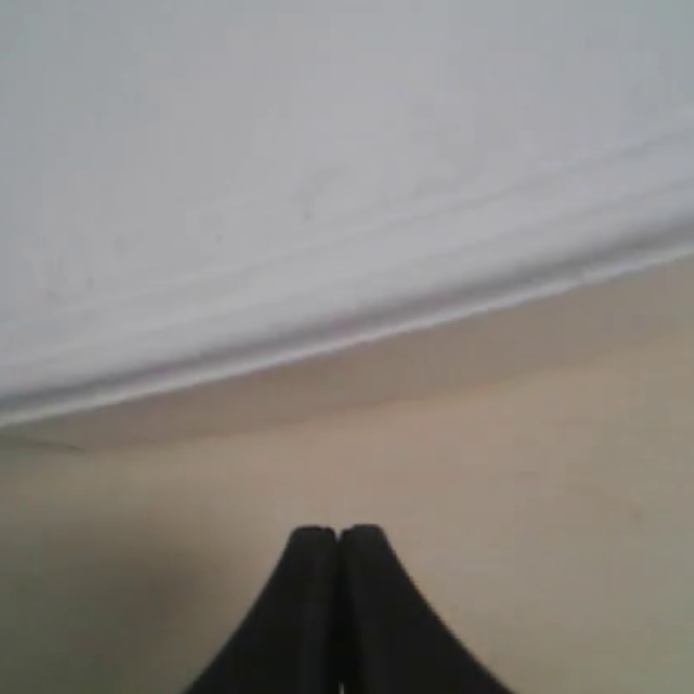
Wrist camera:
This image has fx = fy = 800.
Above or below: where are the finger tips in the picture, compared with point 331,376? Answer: below
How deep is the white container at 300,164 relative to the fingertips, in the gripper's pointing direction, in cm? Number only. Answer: 3.0
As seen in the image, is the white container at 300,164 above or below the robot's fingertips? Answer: above
